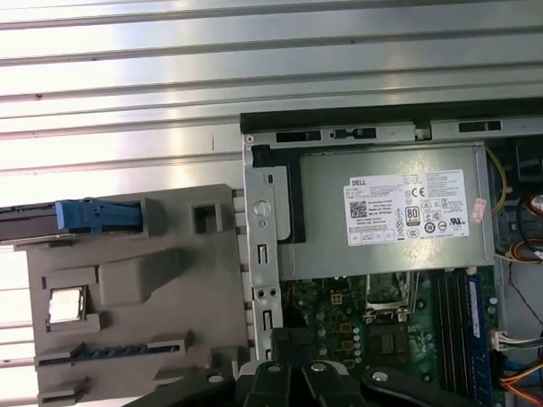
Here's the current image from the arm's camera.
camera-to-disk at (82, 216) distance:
222 millimeters
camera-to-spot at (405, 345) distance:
357 millimeters
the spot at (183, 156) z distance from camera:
379 millimeters
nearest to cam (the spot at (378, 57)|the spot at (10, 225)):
the spot at (10, 225)
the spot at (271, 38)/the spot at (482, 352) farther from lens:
the spot at (271, 38)
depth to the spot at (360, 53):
392 millimeters
